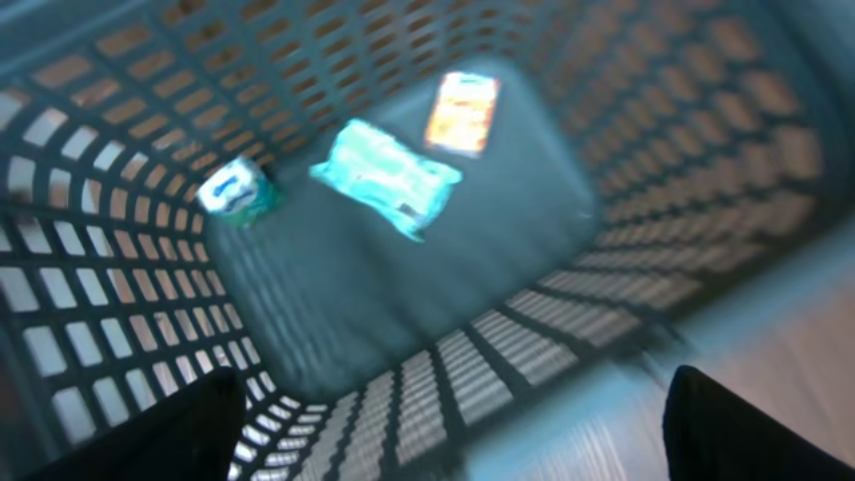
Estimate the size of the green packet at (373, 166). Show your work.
Actual size ~ 12.2 cm
Endpoints: (334, 142), (442, 209)
Apparent size = sqrt((442 - 334)**2 + (209 - 142)**2) = 127 px
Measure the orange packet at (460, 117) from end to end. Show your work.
Actual size ~ 8.1 cm
Endpoints: (452, 151), (471, 73)
Apparent size = sqrt((471 - 452)**2 + (151 - 73)**2) = 80 px
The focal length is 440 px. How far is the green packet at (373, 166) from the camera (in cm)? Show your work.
Depth = focal length * actual size / apparent size = 440 * 12.2 / 127 = 42.3 cm
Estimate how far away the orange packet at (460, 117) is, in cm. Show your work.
Depth = focal length * actual size / apparent size = 440 * 8.1 / 80 = 44.5 cm
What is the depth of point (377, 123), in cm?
44.1
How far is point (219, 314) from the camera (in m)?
0.382
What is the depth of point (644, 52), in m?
0.281
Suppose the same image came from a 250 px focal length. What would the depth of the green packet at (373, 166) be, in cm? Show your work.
Depth = focal length * actual size / apparent size = 250 * 12.2 / 127 = 24.0 cm
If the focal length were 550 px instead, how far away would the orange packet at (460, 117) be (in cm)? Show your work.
Depth = focal length * actual size / apparent size = 550 * 8.1 / 80 = 55.7 cm
